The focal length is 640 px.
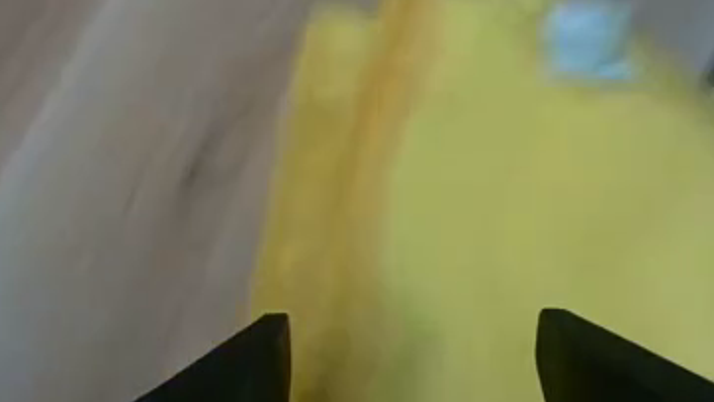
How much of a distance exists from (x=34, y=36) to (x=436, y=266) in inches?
3.96

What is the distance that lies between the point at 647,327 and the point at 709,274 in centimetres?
2.3

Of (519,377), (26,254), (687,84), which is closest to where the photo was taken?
(26,254)

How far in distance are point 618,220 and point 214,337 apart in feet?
0.335

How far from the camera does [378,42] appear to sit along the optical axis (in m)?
0.152

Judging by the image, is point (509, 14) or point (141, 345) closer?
point (141, 345)

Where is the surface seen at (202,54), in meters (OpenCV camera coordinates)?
(-0.036, -0.034, 0.150)

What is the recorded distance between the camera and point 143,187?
0.446 feet

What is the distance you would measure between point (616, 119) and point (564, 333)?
0.294 ft

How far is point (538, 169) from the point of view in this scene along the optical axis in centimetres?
15.8

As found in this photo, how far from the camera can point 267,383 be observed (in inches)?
3.39

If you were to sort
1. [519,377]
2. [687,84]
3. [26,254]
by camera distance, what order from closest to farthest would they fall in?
[26,254] < [519,377] < [687,84]

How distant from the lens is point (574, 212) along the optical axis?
0.520 ft

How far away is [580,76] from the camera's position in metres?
0.166

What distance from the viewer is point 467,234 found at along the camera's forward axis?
5.84 inches

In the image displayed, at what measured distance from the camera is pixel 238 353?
0.086 meters

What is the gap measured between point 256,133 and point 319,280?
3.8 cm

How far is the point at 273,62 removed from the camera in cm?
15.5

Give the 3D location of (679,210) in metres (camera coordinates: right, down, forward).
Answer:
(0.083, 0.003, 0.165)

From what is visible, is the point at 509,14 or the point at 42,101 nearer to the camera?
the point at 42,101

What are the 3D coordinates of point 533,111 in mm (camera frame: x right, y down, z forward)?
(44, -22, 160)

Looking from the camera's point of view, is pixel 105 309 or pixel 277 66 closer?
pixel 105 309
